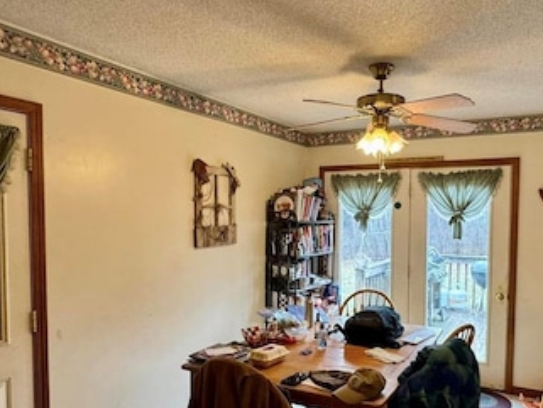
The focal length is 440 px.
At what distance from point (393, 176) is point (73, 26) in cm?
289

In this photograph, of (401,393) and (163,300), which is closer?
(401,393)

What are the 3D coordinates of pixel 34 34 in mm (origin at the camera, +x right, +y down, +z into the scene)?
(-1141, -820, 2438)

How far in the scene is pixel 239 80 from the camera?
3011 mm

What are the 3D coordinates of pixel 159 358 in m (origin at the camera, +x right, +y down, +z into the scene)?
(-0.73, 1.06, 3.06)

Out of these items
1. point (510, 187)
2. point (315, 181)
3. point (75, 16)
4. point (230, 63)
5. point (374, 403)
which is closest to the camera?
point (374, 403)

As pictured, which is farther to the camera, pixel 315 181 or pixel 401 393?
pixel 315 181

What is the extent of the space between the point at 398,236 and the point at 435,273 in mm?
505

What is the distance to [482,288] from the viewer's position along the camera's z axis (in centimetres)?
377

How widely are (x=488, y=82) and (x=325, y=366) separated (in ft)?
6.81

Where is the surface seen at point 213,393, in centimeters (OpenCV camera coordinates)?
(-24, 84, 192)

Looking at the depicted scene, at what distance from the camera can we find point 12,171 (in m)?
2.34

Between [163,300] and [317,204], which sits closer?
[163,300]

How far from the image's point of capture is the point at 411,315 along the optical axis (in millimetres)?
4066

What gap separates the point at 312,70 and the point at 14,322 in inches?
82.5

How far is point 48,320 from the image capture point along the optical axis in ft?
8.01

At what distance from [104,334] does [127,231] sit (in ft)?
2.07

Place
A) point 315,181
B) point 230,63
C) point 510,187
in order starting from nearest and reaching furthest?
point 230,63, point 510,187, point 315,181

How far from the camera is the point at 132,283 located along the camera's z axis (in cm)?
289

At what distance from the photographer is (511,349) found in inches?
140

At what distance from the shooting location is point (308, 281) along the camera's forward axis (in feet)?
13.9

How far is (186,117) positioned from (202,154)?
289 millimetres

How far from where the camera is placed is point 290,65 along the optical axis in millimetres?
2669
